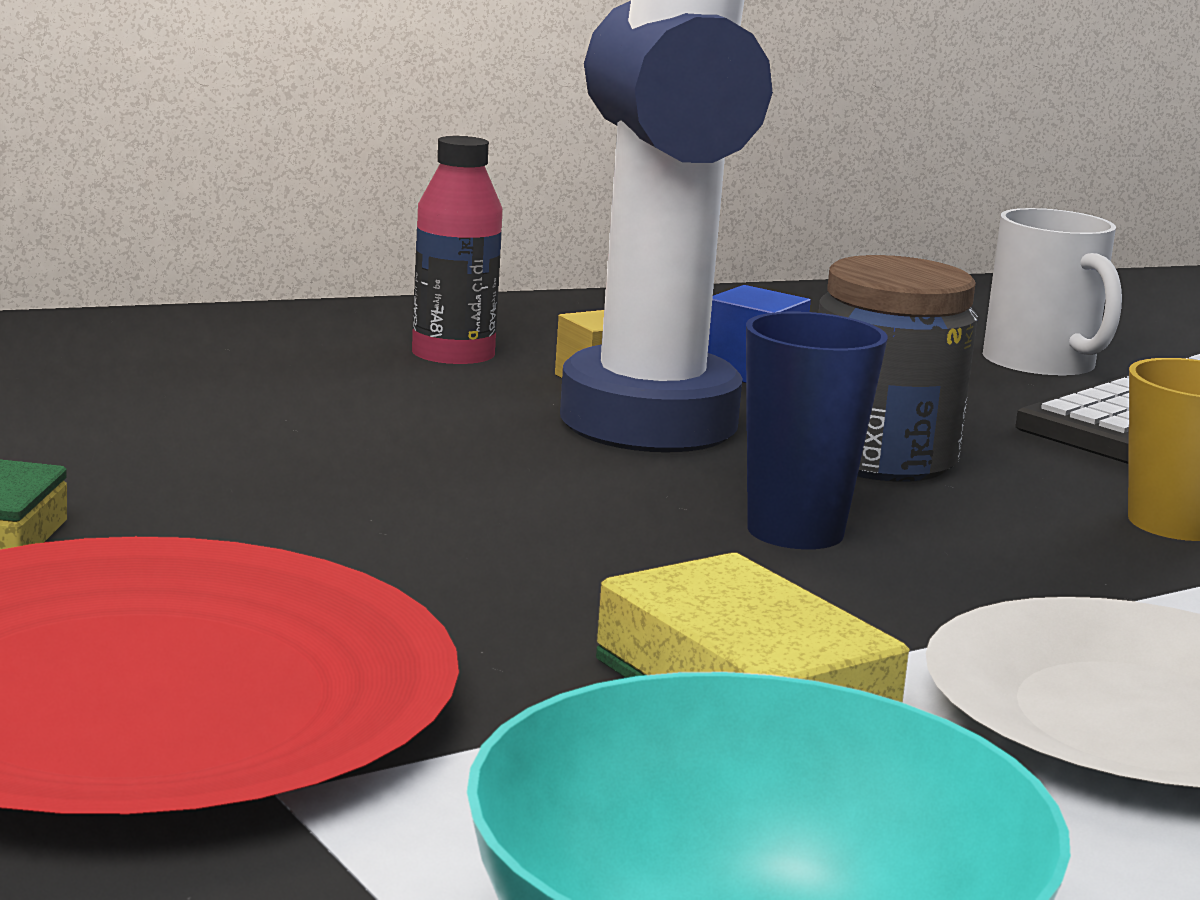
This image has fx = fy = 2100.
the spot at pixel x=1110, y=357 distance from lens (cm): 137.8
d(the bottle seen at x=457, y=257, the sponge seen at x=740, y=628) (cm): 48.1
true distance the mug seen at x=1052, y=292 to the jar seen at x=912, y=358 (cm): 26.4
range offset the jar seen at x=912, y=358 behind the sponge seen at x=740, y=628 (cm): 26.6
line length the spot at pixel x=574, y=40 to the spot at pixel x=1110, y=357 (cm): 41.0
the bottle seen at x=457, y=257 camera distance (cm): 124.0
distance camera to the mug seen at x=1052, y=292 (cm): 131.1
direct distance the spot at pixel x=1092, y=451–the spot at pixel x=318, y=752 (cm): 58.3
